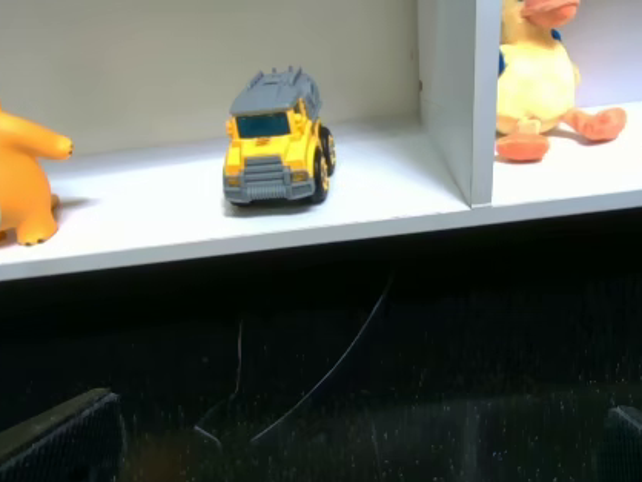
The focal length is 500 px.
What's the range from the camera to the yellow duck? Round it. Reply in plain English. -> Roughly 33 cm from the viewpoint.
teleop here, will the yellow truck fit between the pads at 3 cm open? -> nope
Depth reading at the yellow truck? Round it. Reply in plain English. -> Close to 30 cm.
